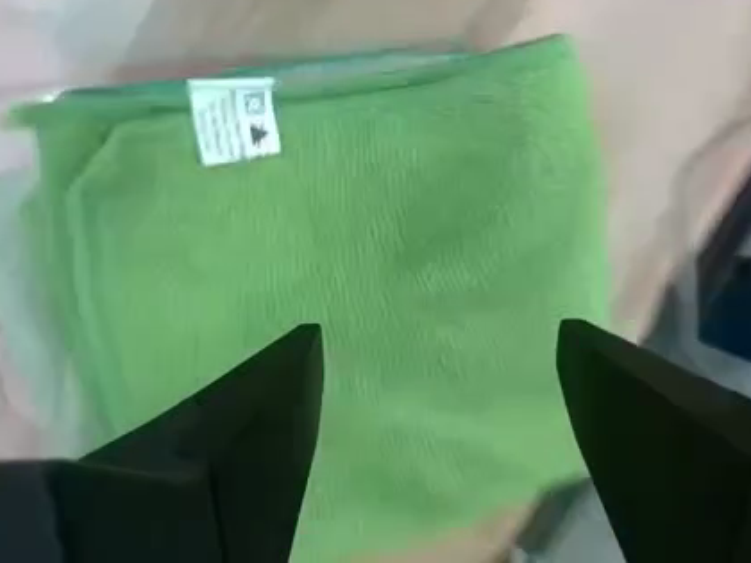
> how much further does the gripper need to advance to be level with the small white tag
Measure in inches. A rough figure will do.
3
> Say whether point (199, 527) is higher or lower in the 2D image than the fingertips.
lower
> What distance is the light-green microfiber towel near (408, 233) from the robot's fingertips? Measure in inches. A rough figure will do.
3
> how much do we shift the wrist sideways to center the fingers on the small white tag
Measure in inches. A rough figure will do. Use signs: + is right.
-2
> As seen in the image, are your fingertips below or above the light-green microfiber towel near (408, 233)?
below
